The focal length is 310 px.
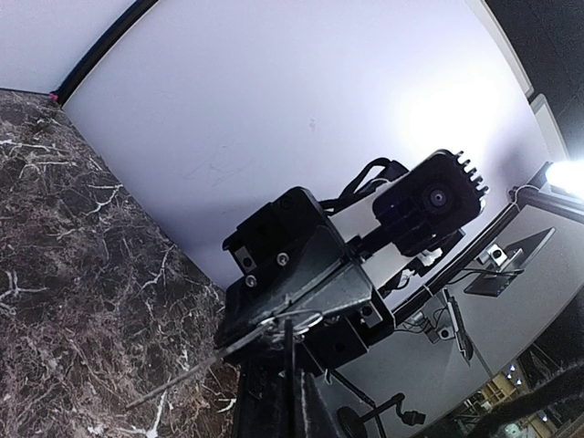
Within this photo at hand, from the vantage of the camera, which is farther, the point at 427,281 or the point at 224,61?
the point at 427,281

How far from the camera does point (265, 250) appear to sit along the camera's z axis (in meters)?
0.178

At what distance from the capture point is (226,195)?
702 millimetres

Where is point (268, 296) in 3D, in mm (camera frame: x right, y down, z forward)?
(-6, 27, 110)

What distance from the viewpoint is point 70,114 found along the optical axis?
646 millimetres

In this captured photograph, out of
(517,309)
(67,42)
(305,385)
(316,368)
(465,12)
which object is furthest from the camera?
(517,309)

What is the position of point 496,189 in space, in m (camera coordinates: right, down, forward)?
(0.569, -0.084, 0.706)

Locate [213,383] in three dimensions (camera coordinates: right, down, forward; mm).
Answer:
(-108, 248, 425)

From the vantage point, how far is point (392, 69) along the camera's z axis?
25.09 inches

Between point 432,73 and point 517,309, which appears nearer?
point 432,73

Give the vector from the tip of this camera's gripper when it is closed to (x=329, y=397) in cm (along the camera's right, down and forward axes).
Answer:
(11.1, 38.8, 60.2)

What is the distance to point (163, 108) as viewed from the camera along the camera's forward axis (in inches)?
25.72

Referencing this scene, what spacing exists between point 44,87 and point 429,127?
3.045 feet

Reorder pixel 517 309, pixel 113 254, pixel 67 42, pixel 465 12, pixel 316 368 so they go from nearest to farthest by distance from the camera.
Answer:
pixel 316 368 < pixel 113 254 < pixel 67 42 < pixel 465 12 < pixel 517 309

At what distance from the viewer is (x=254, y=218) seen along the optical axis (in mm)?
177

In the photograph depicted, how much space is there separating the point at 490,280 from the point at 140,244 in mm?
814

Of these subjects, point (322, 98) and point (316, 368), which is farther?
point (322, 98)

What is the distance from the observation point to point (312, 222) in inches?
6.46

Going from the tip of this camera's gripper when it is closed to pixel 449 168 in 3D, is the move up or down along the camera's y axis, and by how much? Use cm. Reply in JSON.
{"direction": "up", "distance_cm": 7.7}

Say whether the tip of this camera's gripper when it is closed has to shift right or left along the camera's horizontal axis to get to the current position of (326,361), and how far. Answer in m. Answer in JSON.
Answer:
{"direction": "right", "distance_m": 0.022}

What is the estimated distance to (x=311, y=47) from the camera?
0.627 m

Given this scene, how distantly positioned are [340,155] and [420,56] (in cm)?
32.0

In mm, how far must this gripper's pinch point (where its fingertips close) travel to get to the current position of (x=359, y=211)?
111

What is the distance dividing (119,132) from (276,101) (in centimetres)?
38.5

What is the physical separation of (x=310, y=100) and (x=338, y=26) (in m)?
0.196

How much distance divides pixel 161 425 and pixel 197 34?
0.744 m

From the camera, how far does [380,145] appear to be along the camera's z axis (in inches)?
26.76
